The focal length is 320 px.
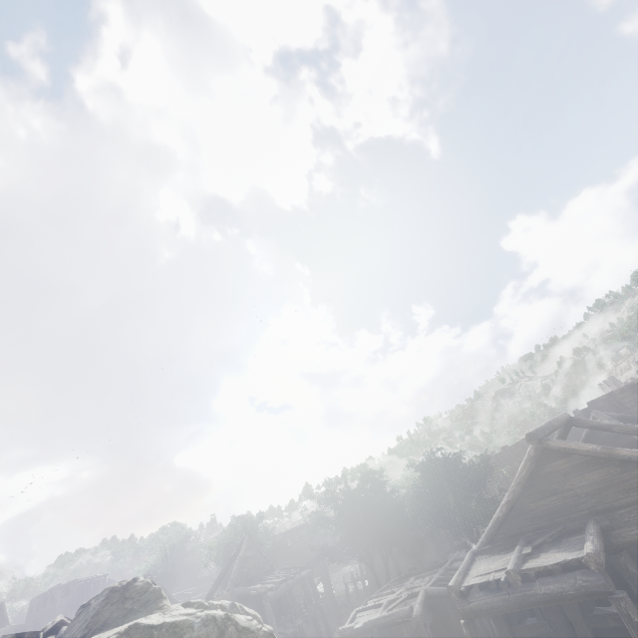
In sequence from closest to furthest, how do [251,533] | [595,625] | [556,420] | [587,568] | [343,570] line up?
[587,568] → [595,625] → [556,420] → [251,533] → [343,570]

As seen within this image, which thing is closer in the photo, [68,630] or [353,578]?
[68,630]

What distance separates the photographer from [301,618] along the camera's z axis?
2342 cm

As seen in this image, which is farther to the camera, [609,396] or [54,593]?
[54,593]

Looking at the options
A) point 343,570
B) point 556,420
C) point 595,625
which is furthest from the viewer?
point 343,570

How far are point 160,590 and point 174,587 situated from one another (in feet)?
218

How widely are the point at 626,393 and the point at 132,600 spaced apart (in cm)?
3551

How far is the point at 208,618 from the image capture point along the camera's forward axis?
411 centimetres

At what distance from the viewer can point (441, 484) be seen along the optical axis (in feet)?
99.5

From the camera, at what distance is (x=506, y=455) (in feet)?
209

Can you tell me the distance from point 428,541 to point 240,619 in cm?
4004

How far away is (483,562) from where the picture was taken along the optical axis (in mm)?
11320

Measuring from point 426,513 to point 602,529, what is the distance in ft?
76.8

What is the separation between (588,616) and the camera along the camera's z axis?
9570mm

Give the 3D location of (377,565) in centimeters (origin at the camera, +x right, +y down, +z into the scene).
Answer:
(711, 3007, 3888)

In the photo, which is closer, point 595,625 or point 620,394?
point 595,625

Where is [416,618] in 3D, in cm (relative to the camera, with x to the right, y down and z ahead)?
(465, 1434, 1527)

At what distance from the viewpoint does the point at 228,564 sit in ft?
83.0

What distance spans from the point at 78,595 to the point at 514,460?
7951cm

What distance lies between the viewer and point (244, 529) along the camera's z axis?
39.2m

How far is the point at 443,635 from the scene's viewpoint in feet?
52.9

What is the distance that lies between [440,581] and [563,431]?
12.0 meters

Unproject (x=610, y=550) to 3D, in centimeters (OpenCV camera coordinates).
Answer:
(885, 704, 969)
